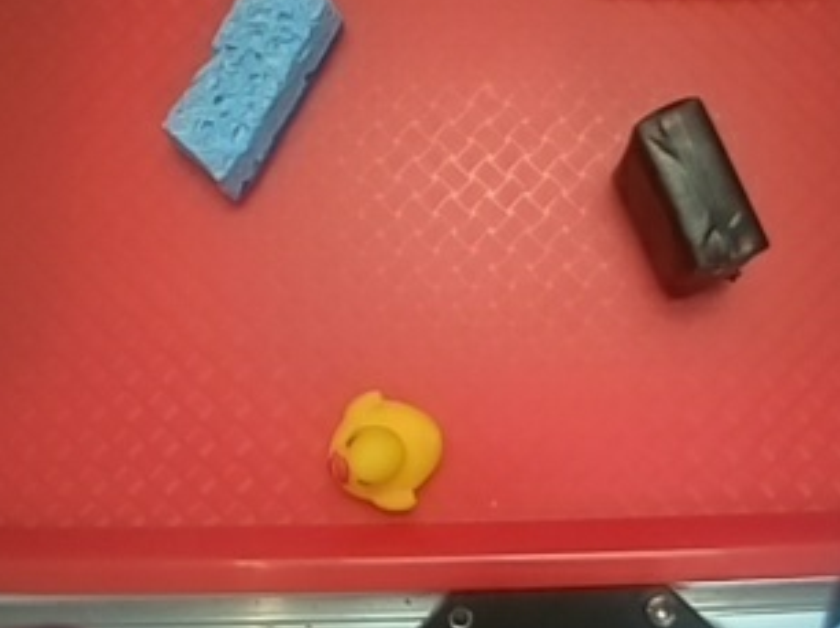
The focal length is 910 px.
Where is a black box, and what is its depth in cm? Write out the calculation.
Position in the image: (695, 196)
Endpoints: (645, 116), (722, 280)
Span in the image = sqrt((722 - 645)^2 + (280 - 116)^2) = 181 px
True span ≈ 4.9 cm
Depth = focal length * true span / span in the image = 910 * 4.9 / 181 = 24.6 cm
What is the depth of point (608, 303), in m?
0.280
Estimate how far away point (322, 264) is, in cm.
27.8
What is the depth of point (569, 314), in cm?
27.9
